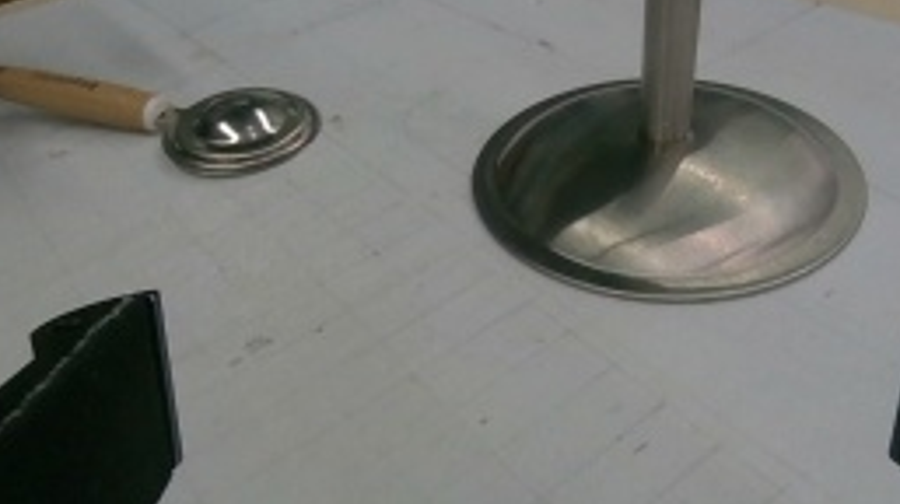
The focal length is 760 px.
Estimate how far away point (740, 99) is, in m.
0.32
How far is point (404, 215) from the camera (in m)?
0.30
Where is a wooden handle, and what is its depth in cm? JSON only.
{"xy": [71, 96], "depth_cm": 37.0}
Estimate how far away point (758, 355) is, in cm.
22.6
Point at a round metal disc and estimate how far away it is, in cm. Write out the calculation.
Location: (695, 222)
Endpoints: (474, 184), (866, 199)
Size in pixels = sqrt((866 - 474)^2 + (199 - 184)^2) = 392 px
Physical size: about 14.3 cm
Distance = focal length * physical size / size in pixels = 760 * 14.3 / 392 = 27.7 cm
